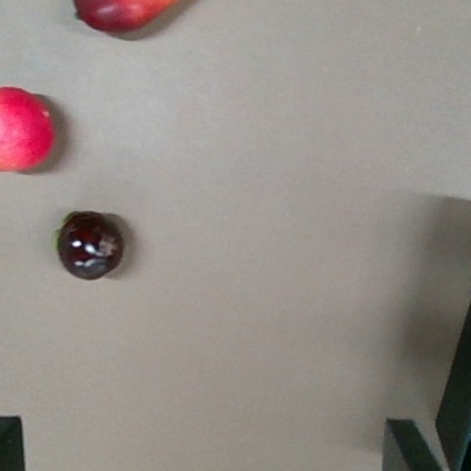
> To shrink the gap between the small dark fruit @ 90,243 and the plain red round fruit @ 3,133, which way in the picture should the small dark fruit @ 90,243 be slid, left or right?
left
> Shifting my gaze from the small dark fruit @ 90,243 to the plain red round fruit @ 3,133 in this shot, do my eyes move left or right?
left
